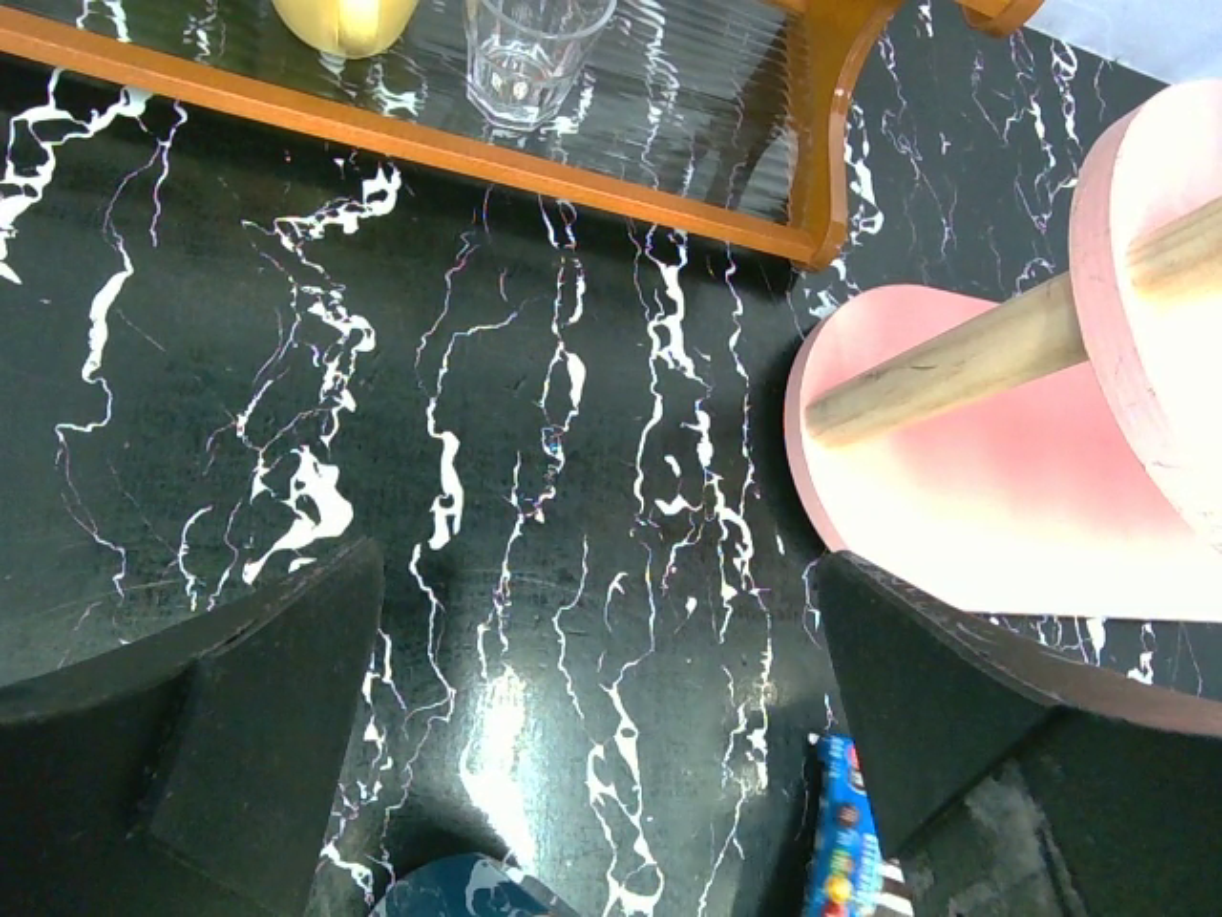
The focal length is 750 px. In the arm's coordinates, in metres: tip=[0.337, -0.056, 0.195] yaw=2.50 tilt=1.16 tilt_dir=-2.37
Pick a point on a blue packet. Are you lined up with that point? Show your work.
Blue packet: at (846, 874)
Where the gripper would land if it went straight down: (458, 618)
Gap right in the picture: about 0.167 m
Gap up in the picture: about -0.105 m
Picture right, in the arm's axes = (cos(yaw), sin(yaw)) = (cos(2.50), sin(2.50)) = (-0.801, 0.598)
Picture up, in the arm's axes = (-sin(yaw), cos(yaw)) = (-0.598, -0.801)
Move = gap right * picture right + gap up * picture up = 0.167 * (-0.801, 0.598) + (-0.105) * (-0.598, -0.801) = (-0.071, 0.184) m
New position = tip + move = (0.337, -0.056) + (-0.071, 0.184) = (0.266, 0.128) m
Distance to move = sqrt((-0.071)^2 + 0.184^2) = 0.197 m
Lined up (within 0.02 m)? 0.197 >= 0.02, so no
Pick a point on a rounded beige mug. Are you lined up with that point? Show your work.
Rounded beige mug: at (375, 29)
Where the gripper would land if it went straight down: (458, 618)
Gap right in the picture: about -0.060 m
Gap up in the picture: about 0.244 m
Picture right, in the arm's axes = (cos(yaw), sin(yaw)) = (cos(2.50), sin(2.50)) = (-0.801, 0.598)
Picture up, in the arm's axes = (-sin(yaw), cos(yaw)) = (-0.598, -0.801)
Move = gap right * picture right + gap up * picture up = -0.060 * (-0.801, 0.598) + 0.244 * (-0.598, -0.801) = (-0.098, -0.231) m
New position = tip + move = (0.337, -0.056) + (-0.098, -0.231) = (0.239, -0.287) m
Distance to move = sqrt((-0.098)^2 + (-0.231)^2) = 0.251 m
Lined up (within 0.02 m)? 0.251 >= 0.02, so no
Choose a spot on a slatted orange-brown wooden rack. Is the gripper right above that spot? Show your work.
Slatted orange-brown wooden rack: at (701, 125)
Where the gripper would land if it went straight down: (458, 618)
Gap right in the picture: about 0.117 m
Gap up in the picture: about 0.278 m
Picture right, in the arm's axes = (cos(yaw), sin(yaw)) = (cos(2.50), sin(2.50)) = (-0.801, 0.598)
Picture up, in the arm's axes = (-sin(yaw), cos(yaw)) = (-0.598, -0.801)
Move = gap right * picture right + gap up * picture up = 0.117 * (-0.801, 0.598) + 0.278 * (-0.598, -0.801) = (-0.260, -0.153) m
New position = tip + move = (0.337, -0.056) + (-0.260, -0.153) = (0.077, -0.209) m
Distance to move = sqrt((-0.260)^2 + (-0.153)^2) = 0.302 m
Lined up (within 0.02 m)? 0.302 >= 0.02, so no
